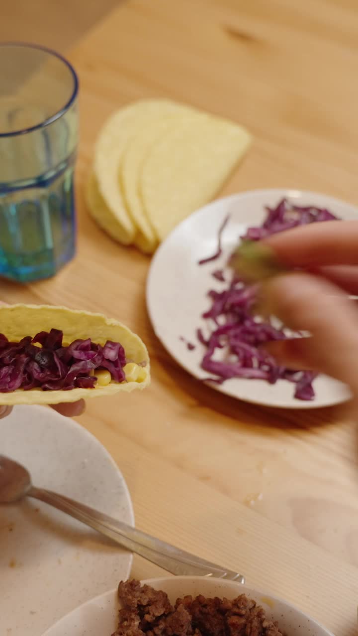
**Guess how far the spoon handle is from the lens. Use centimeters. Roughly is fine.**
about 46 centimetres

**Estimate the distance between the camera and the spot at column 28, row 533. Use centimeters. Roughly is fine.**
about 47 centimetres

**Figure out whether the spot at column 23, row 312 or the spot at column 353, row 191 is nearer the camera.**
the spot at column 23, row 312

